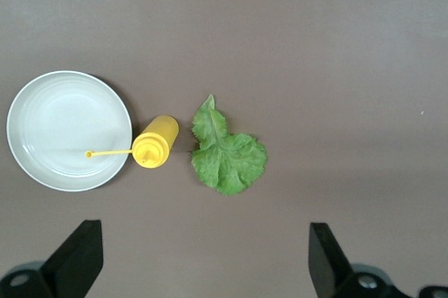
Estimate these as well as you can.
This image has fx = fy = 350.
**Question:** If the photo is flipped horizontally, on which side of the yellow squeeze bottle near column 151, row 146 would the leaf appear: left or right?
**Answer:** left

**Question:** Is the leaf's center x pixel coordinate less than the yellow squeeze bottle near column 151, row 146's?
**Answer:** no

